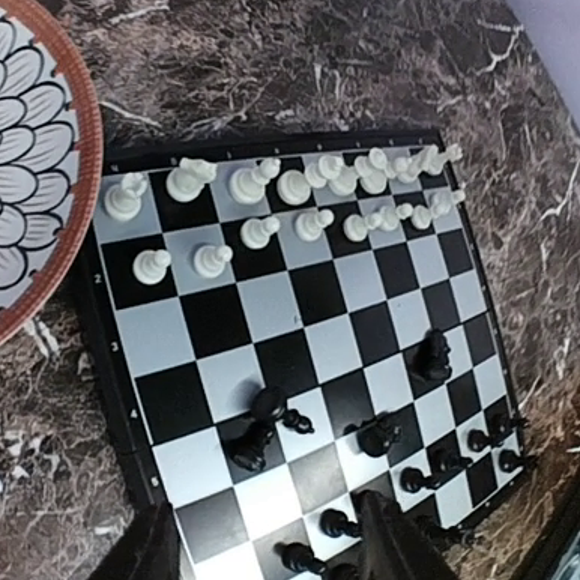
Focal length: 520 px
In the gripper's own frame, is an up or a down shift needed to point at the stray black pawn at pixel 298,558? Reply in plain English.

It's down in the gripper's frame.

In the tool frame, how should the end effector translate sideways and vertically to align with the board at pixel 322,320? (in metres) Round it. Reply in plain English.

Move the gripper 0.03m to the right and 0.06m down.

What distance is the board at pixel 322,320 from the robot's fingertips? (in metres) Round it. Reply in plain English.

About 0.19m.

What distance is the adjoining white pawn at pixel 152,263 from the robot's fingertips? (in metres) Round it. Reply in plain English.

About 0.15m.

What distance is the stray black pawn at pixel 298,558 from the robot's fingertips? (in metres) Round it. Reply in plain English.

About 0.17m.

